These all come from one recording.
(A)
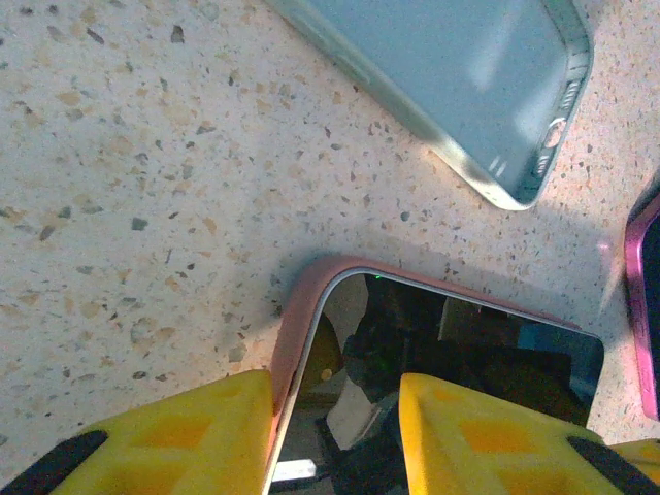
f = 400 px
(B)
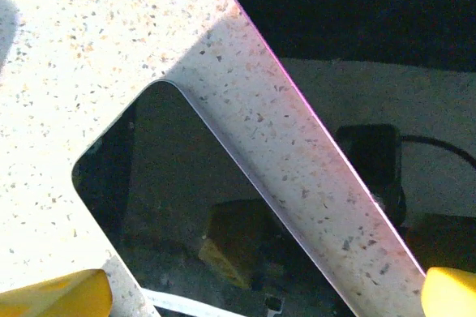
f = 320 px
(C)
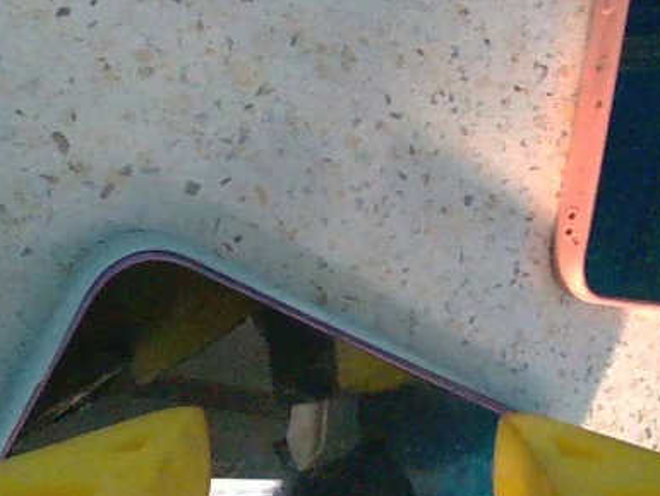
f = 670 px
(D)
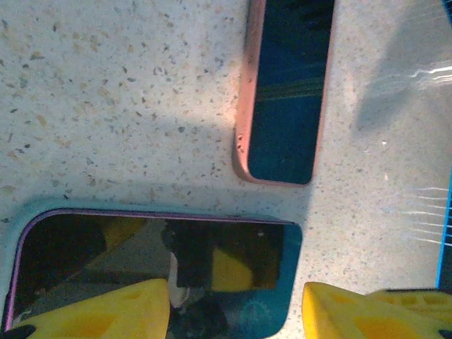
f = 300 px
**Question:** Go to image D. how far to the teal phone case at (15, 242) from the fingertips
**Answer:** Roughly 3.0 in.

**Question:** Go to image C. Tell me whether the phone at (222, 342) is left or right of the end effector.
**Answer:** Left.

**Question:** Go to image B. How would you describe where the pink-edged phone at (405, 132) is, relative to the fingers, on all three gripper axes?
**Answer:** 1.9 in to the right / 1.4 in up / 1.3 in forward.

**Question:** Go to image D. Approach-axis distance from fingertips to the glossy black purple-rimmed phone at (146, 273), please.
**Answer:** Roughly 1.2 in.

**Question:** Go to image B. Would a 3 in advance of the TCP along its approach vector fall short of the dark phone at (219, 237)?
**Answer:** No.

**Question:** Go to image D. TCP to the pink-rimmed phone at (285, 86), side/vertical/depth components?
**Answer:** 1.2 in to the right / 1.7 in up / 4.8 in forward.

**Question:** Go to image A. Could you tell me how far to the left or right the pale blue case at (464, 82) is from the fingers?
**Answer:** 1.6 in to the right.

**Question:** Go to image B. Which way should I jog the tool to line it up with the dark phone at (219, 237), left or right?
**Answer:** Left.

